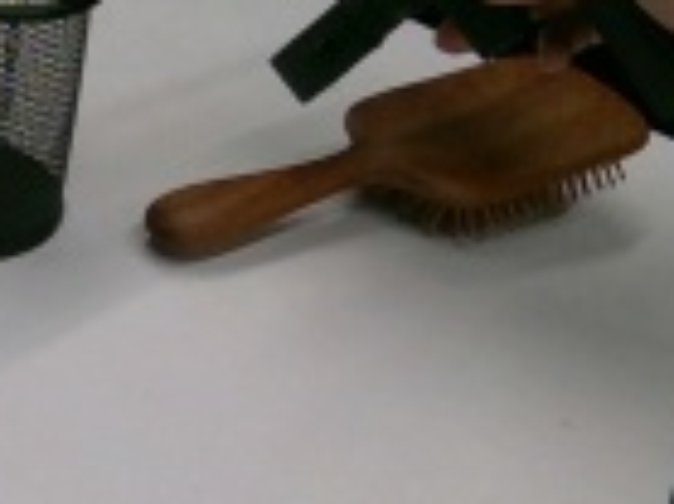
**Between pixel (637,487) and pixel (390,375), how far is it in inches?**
roughly 3.5 inches

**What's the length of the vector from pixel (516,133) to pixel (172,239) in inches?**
roughly 6.6 inches

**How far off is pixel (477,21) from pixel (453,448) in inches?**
roughly 5.8 inches

